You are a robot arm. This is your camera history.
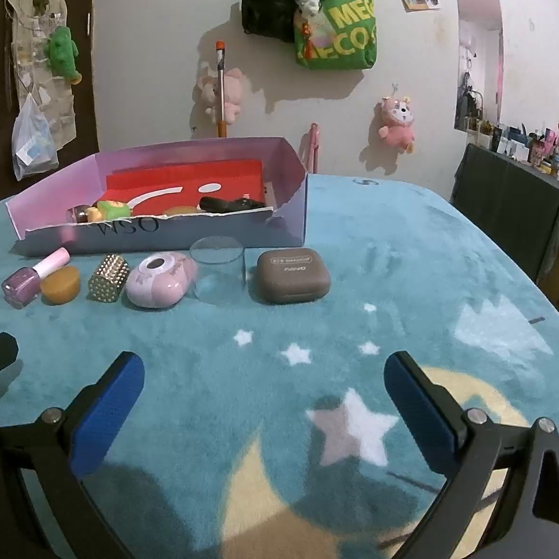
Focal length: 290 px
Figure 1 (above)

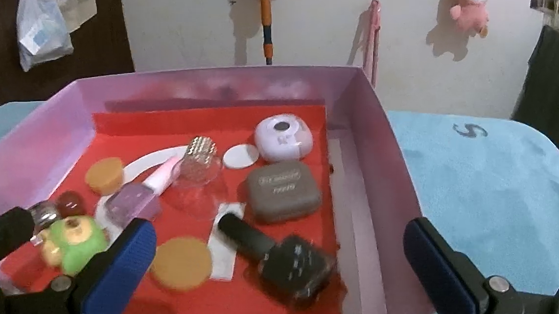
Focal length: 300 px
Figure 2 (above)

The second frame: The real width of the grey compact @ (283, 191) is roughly 5.1 cm.
